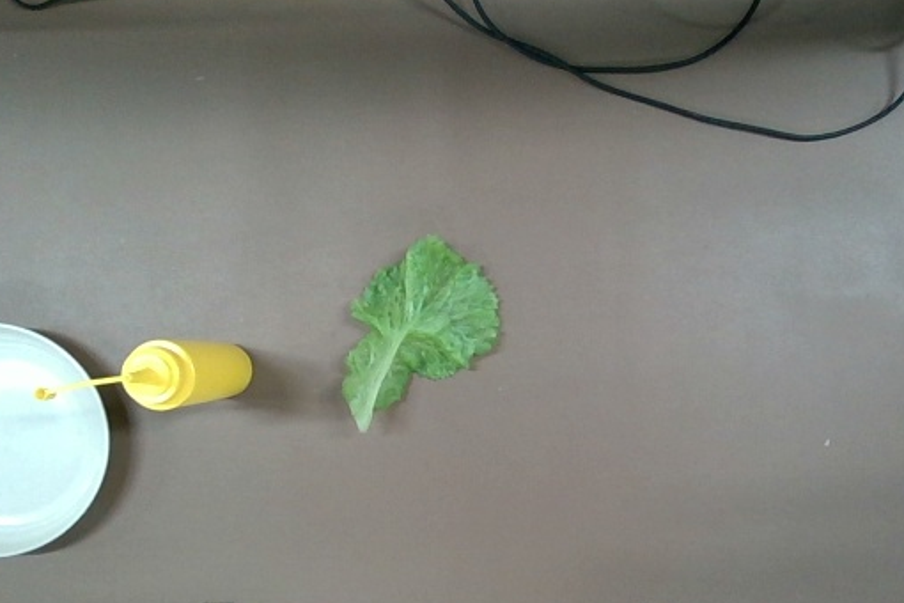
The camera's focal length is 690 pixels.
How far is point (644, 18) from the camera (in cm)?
60.6
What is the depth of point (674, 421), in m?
0.615
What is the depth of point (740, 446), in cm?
61.7
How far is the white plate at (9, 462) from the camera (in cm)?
58.7
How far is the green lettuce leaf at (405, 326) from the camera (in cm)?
59.7
